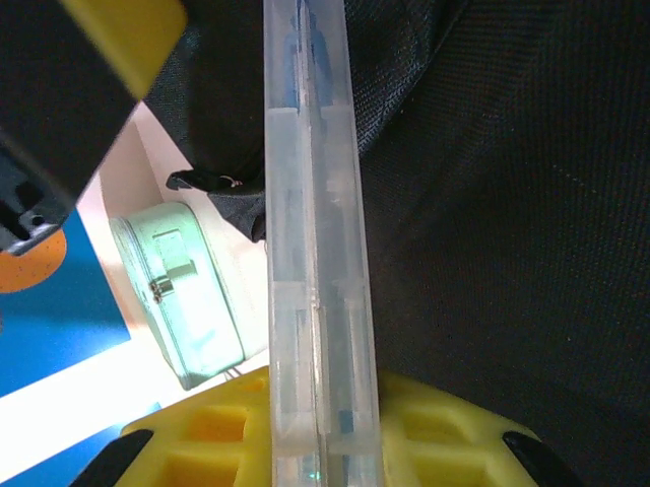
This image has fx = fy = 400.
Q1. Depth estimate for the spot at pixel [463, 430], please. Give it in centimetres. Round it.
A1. 7 cm

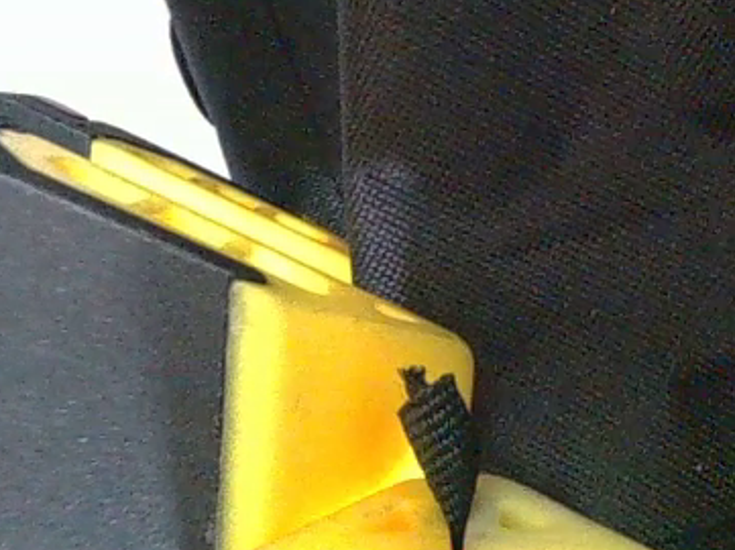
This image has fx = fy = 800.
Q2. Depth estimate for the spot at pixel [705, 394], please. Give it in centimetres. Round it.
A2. 11 cm

